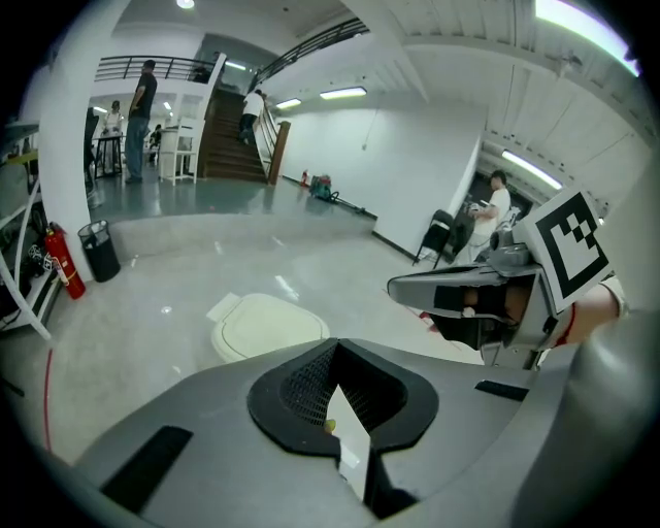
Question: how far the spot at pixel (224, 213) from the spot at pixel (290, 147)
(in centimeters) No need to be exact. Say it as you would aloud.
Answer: Four hundred thirty-one centimetres

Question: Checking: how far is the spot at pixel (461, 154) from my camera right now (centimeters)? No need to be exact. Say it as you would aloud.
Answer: One hundred sixty-six centimetres

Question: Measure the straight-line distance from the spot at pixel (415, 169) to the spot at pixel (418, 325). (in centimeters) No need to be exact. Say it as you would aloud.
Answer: Two hundred thirty-eight centimetres

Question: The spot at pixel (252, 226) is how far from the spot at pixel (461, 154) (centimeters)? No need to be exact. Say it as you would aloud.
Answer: Two hundred ninety-eight centimetres

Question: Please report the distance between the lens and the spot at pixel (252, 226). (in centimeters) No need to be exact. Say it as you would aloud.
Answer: One hundred twenty-seven centimetres

